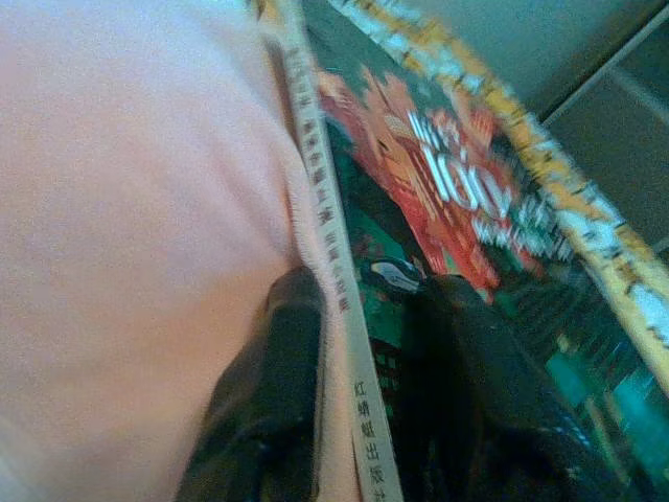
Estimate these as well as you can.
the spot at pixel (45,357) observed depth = 2.7 inches.
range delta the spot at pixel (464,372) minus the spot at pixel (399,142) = -3.2 inches.
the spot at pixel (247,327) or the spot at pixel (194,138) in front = The spot at pixel (247,327).
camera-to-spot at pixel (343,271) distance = 3.9 inches.
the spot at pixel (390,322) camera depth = 3.9 inches.
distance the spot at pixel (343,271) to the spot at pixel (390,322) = 0.6 inches.
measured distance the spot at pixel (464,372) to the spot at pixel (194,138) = 3.2 inches.
